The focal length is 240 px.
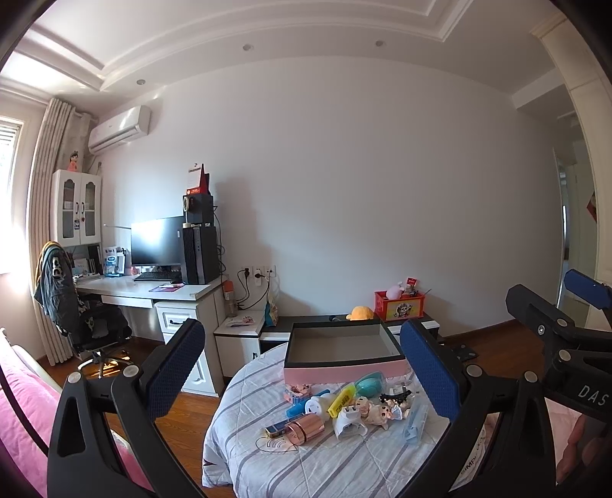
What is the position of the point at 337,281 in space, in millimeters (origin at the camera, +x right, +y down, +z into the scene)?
(271, 215, 1707)

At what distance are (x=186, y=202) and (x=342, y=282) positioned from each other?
1232 millimetres

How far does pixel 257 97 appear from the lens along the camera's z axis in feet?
5.33

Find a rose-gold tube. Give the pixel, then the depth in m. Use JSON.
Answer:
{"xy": [306, 431], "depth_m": 0.303}

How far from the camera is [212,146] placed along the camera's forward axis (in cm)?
167.1

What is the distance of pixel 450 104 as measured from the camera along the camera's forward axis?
154.3 centimetres

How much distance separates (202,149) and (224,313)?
1299 mm

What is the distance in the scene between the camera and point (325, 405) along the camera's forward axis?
350mm

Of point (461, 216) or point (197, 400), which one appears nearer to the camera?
point (197, 400)

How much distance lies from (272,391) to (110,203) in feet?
7.82

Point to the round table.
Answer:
[344, 467]

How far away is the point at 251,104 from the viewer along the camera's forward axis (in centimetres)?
163.3

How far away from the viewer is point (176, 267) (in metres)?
1.65

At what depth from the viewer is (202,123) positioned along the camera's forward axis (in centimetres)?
165.8

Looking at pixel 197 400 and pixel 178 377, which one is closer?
pixel 178 377

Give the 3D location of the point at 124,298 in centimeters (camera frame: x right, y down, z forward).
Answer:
(-115.2, 30.4, 120.5)

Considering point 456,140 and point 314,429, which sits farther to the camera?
point 456,140

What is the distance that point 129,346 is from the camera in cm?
174.9

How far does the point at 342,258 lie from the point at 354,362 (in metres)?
1.25
